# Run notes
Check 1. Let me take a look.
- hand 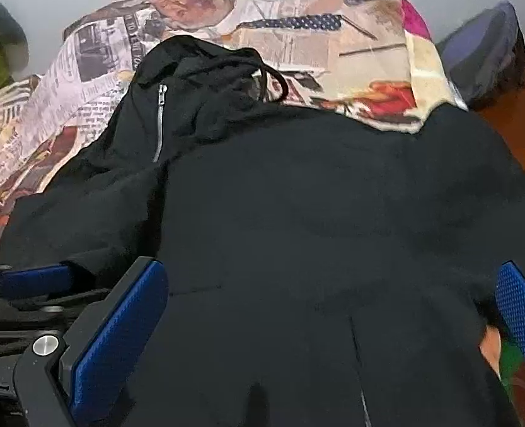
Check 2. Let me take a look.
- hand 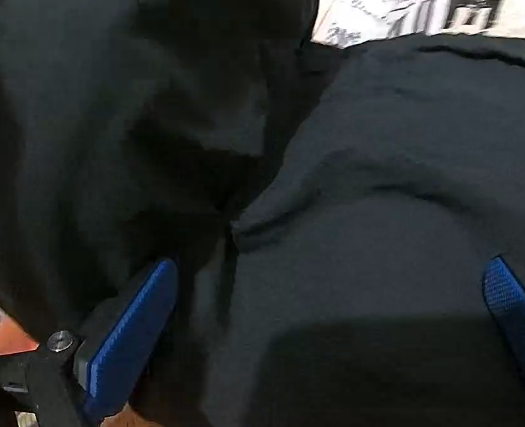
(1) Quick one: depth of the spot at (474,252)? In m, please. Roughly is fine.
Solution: Its depth is about 0.11 m.
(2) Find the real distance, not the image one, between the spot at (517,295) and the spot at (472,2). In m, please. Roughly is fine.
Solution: ~0.21 m
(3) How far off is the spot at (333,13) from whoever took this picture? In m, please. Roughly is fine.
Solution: The depth is 0.30 m.
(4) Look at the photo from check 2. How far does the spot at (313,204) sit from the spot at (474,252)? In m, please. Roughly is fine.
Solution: The distance is about 0.06 m.
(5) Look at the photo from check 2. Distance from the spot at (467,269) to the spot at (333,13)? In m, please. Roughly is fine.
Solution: I get 0.27 m.
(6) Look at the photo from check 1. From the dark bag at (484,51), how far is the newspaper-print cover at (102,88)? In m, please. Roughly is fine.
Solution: The distance is about 1.27 m.
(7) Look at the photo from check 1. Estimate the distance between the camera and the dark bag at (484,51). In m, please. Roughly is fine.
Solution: Close to 1.15 m.
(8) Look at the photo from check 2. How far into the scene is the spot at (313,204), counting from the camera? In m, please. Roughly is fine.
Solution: Around 0.13 m.
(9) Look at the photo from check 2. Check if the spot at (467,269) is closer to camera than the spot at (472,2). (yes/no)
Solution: Yes.
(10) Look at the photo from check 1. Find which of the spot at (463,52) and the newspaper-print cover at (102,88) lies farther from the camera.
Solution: The more distant is the spot at (463,52).
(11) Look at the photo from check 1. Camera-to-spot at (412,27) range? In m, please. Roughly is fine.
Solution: About 0.68 m.
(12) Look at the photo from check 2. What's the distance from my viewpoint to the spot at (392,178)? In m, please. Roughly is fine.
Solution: Around 0.12 m.
